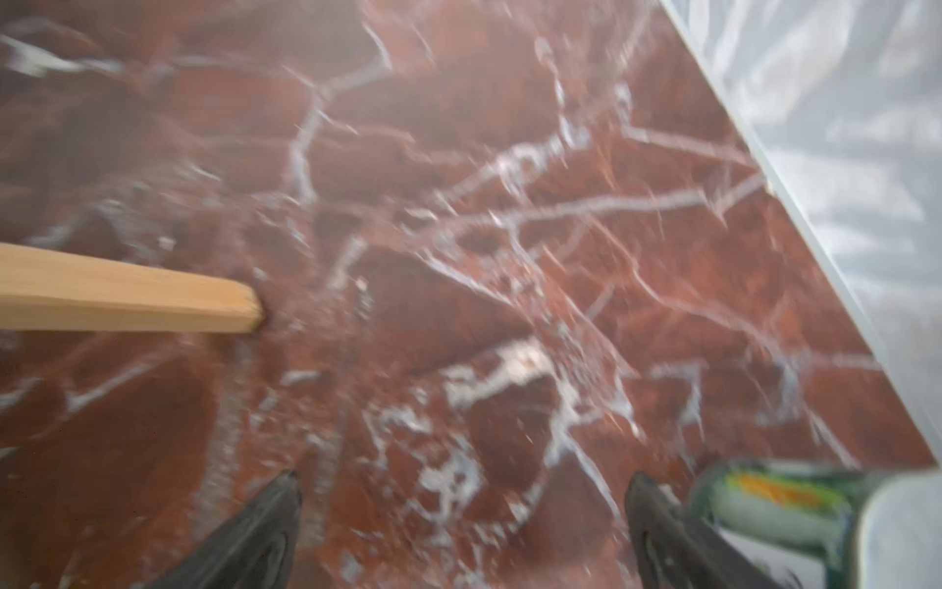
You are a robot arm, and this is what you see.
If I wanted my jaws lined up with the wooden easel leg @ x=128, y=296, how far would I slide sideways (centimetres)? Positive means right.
-11
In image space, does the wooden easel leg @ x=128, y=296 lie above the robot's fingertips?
yes
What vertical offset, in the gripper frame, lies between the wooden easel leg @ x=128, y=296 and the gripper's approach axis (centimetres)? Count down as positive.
-4
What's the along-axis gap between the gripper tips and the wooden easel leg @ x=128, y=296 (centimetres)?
4
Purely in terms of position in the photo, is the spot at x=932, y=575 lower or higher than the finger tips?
lower
